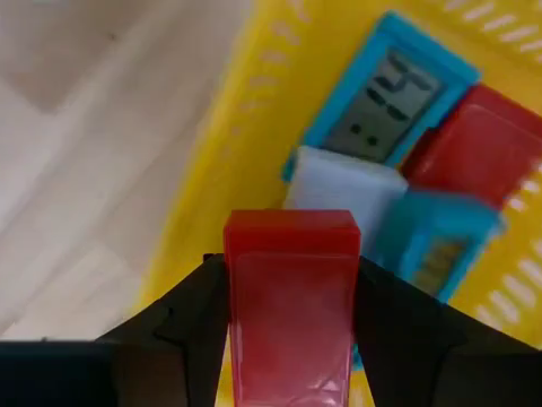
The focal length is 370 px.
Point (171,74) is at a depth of 0.15 meters.
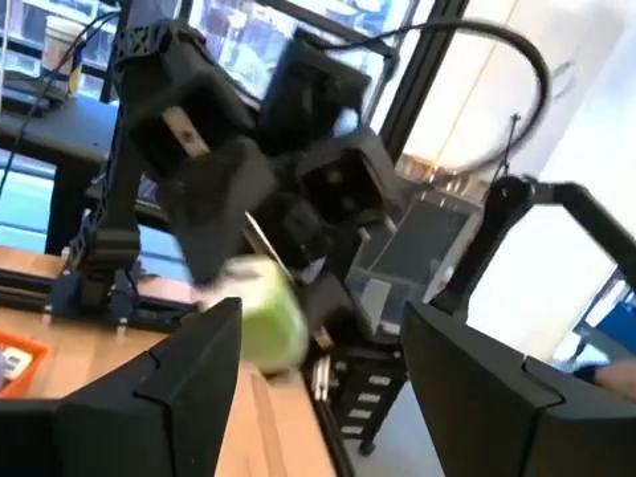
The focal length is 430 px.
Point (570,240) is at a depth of 3.26 meters.
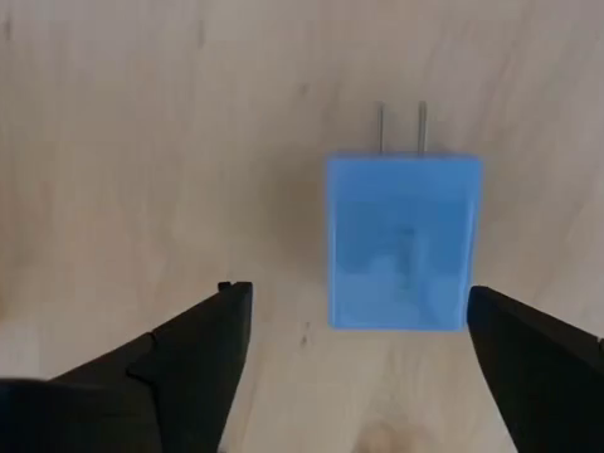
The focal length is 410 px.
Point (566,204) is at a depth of 0.14 meters.
